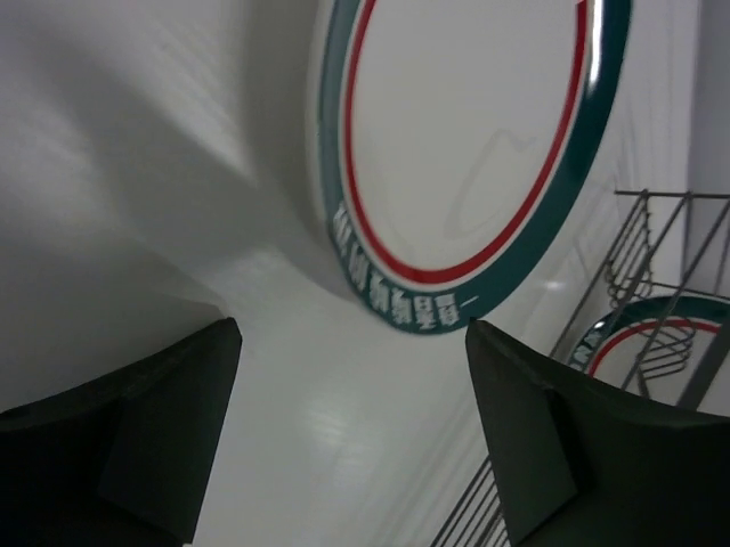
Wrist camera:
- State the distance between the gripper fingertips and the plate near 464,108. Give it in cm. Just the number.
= 10.6
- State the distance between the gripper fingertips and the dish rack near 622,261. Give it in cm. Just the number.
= 37.7
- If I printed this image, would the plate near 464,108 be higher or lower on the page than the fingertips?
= higher
